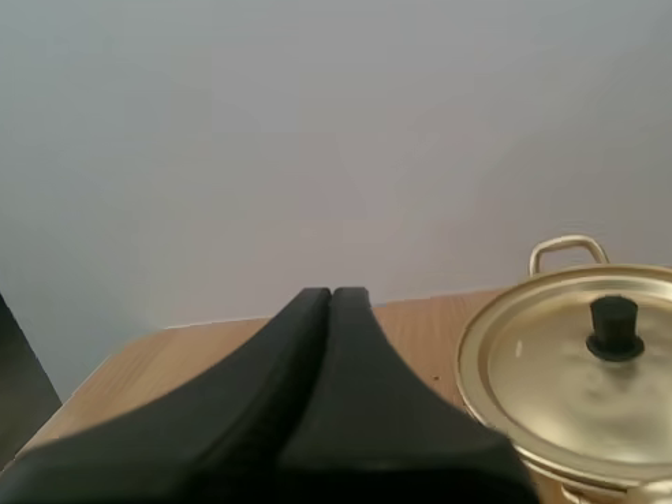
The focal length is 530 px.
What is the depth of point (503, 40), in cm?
42.2
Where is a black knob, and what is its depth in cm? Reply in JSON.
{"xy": [615, 342], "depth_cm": 26.8}
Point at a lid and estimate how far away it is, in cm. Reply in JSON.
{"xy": [624, 376], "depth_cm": 25.7}
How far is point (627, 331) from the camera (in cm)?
26.4
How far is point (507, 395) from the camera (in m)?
0.270
